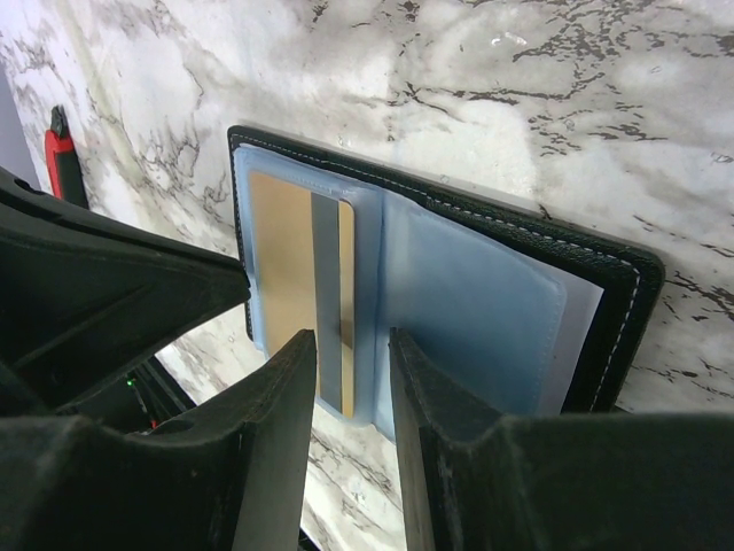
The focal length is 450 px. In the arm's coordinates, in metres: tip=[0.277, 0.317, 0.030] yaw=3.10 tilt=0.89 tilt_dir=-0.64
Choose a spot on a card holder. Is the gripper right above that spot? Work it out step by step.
Card holder: at (531, 307)
Spot straight below the gripper: (359, 333)
Gap right in the picture ≈ 0.055 m
Gap up in the picture ≈ 0.027 m
Picture right, in the arm's axes = (cos(yaw), sin(yaw)) = (cos(3.10), sin(3.10)) = (-0.999, 0.042)
Picture up, in the arm's axes = (-sin(yaw), cos(yaw)) = (-0.042, -0.999)
Move = gap right * picture right + gap up * picture up = 0.055 * (-0.999, 0.042) + 0.027 * (-0.042, -0.999) = (-0.056, -0.025) m
Target = tip + move = (0.277, 0.317) + (-0.056, -0.025) = (0.221, 0.292) m
Distance to move = sqrt((-0.056)^2 + (-0.025)^2) = 0.061 m
Lined up (within 0.02 m)? 0.061 >= 0.02, so no
